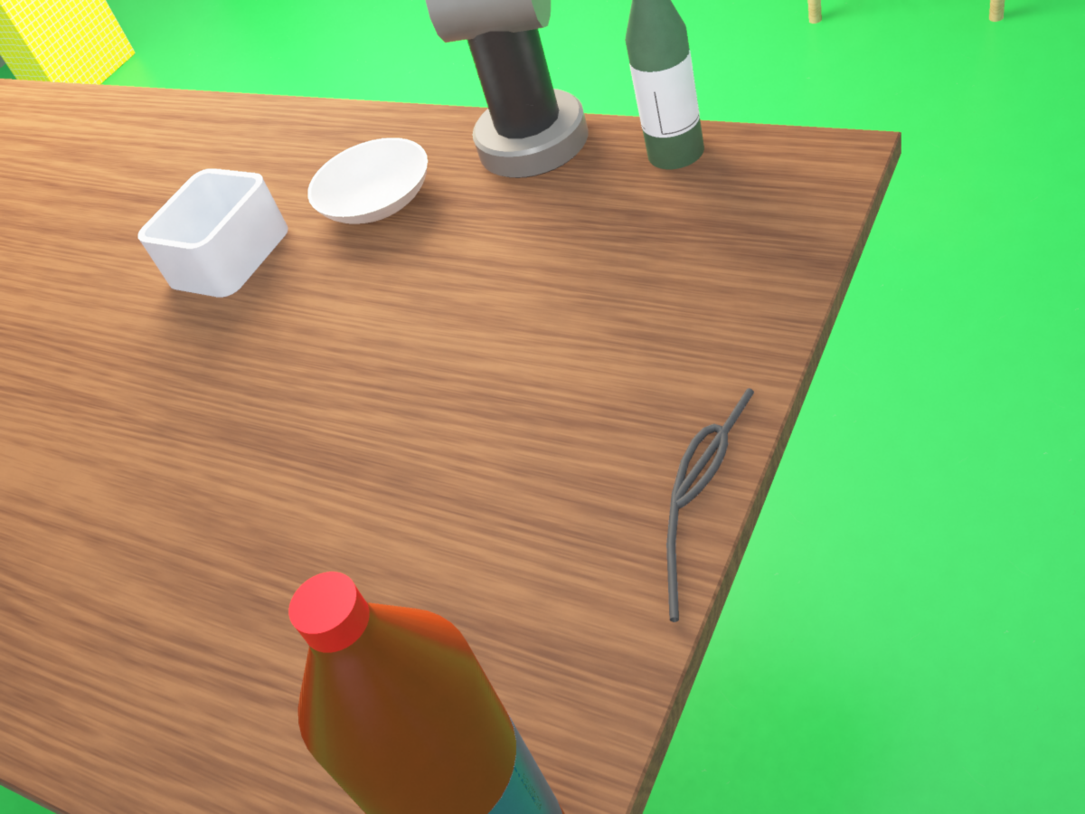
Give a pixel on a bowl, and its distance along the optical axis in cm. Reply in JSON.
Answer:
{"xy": [369, 181], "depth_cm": 122.1}

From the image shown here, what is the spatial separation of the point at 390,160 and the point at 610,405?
48.0 centimetres

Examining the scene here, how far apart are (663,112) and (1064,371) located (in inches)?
35.13

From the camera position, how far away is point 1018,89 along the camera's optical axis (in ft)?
6.80

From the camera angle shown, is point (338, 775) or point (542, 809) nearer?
point (338, 775)

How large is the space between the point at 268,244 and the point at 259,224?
0.03m

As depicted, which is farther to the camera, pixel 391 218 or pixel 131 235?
pixel 131 235

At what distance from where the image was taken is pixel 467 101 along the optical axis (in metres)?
2.53

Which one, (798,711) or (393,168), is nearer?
(393,168)

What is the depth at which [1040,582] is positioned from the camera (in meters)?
1.39

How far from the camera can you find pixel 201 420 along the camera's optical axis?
102.1 centimetres

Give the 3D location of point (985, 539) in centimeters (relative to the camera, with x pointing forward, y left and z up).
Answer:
(144.8, -60.2, -18.0)

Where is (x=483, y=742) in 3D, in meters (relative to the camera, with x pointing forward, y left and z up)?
(0.507, 0.028, -0.159)

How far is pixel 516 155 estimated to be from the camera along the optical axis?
3.727ft

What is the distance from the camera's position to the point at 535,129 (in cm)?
114.3

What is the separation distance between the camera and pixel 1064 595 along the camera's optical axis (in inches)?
53.87

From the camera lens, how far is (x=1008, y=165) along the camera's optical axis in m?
1.93

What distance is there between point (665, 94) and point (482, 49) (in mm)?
193
